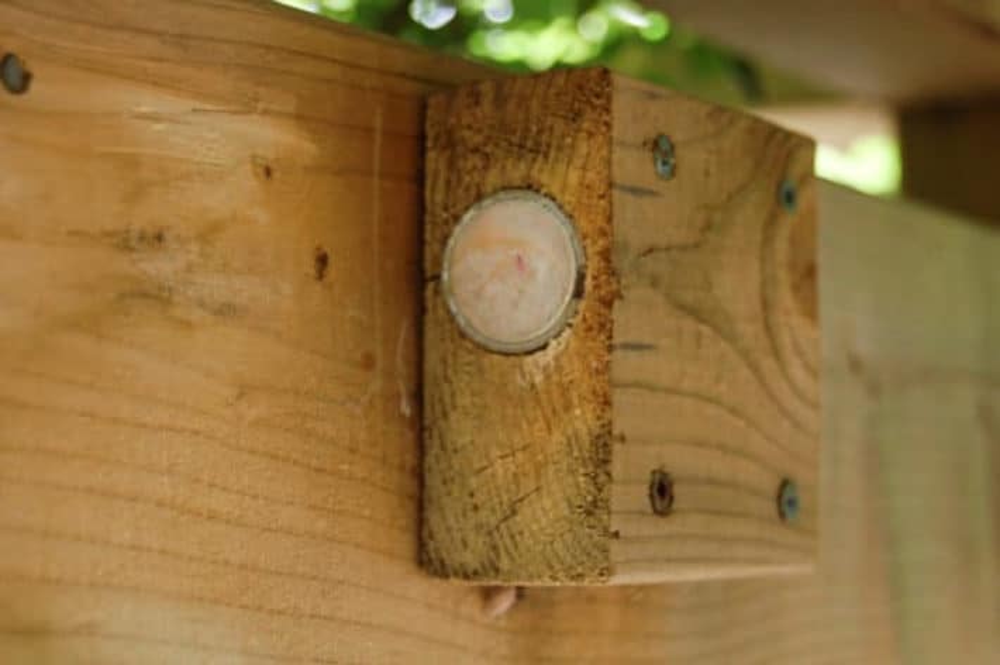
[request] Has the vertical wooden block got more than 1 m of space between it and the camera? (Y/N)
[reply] N
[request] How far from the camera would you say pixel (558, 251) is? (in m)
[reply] ~0.50 m
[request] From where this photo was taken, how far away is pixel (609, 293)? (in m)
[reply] ~0.50 m
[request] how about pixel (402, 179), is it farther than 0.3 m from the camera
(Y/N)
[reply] Y
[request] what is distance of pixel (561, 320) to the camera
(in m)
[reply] ~0.50 m
